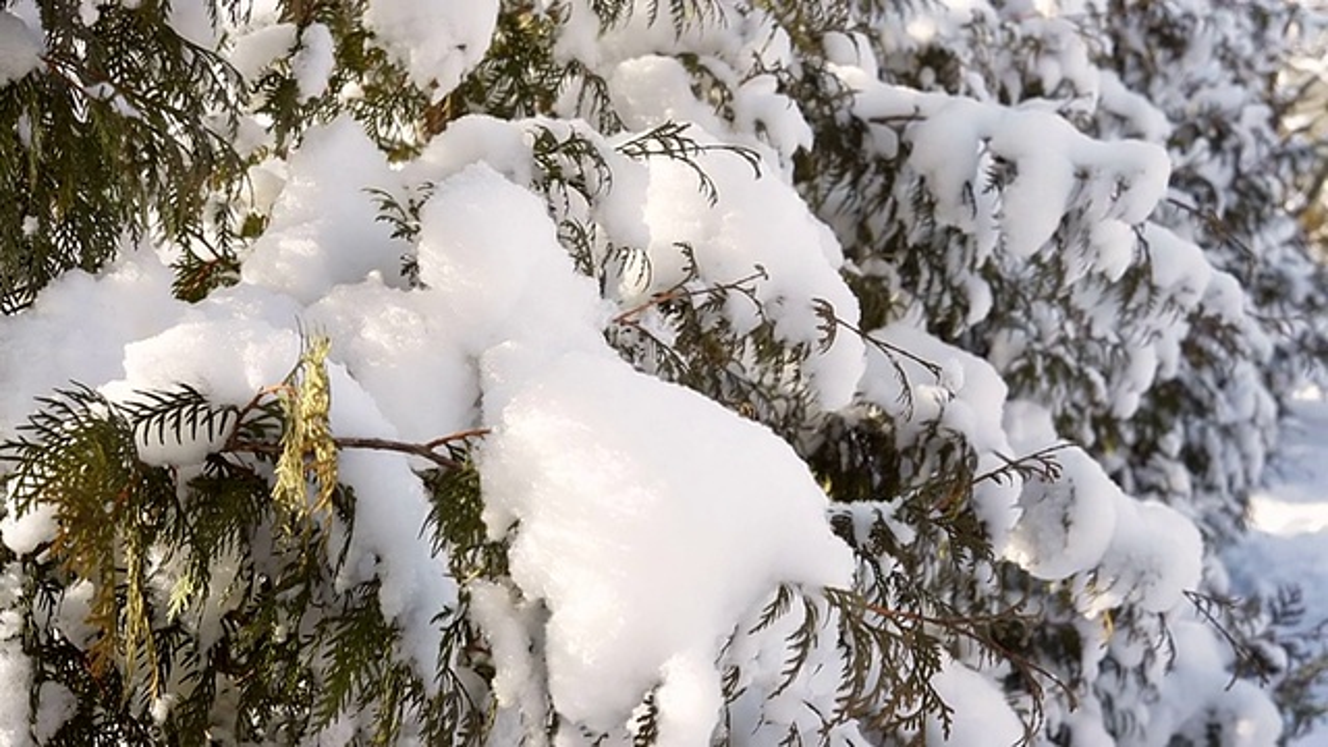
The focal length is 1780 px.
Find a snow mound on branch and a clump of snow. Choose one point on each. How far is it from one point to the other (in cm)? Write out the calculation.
Snow mound on branch: at (756, 250), depth ~ 134.6 cm
Clump of snow: at (611, 474), depth ~ 92.4 cm
Difference in the image plane ~ 17.5 cm
Depth difference = 134.6 - 92.4 = 42.2 cm
Straight-line distance = sqrt(difference in the image plane**2 + depth difference**2) = sqrt(17.5**2 + 42.2**2) = 45.7 cm
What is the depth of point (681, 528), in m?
0.916
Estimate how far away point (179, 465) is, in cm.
94.6
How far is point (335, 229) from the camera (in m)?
1.178
